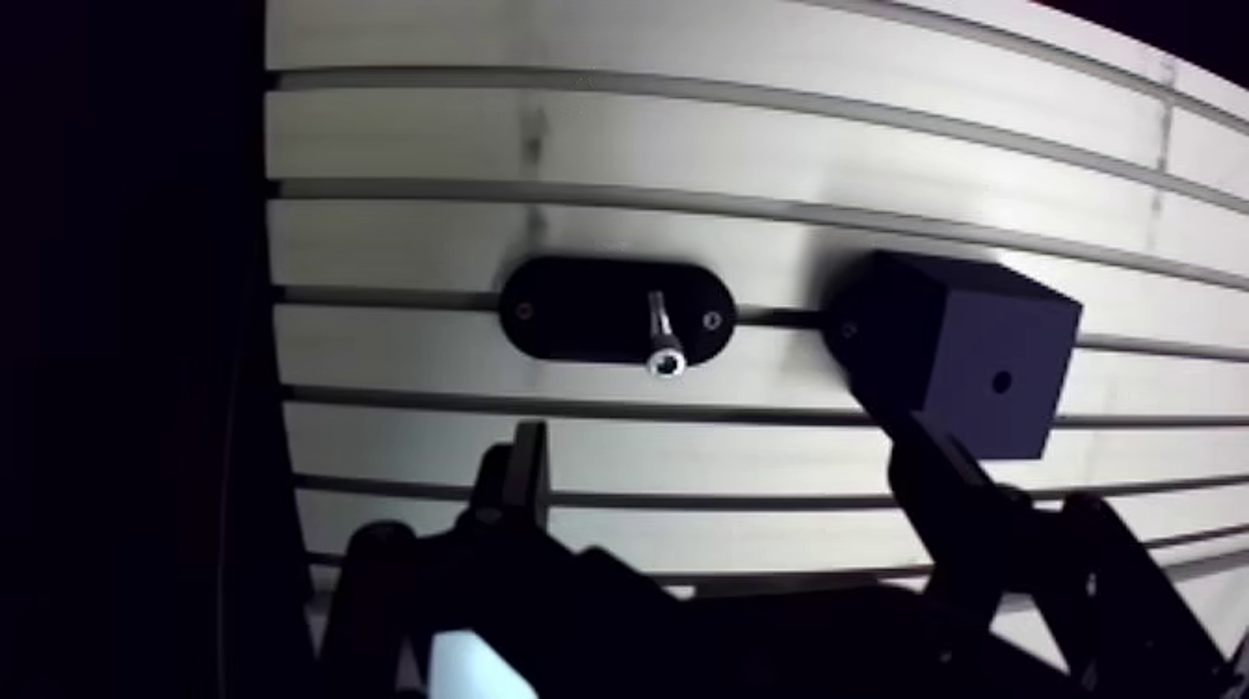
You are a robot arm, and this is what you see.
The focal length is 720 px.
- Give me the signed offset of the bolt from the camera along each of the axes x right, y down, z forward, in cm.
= 2.4, -0.7, 27.5
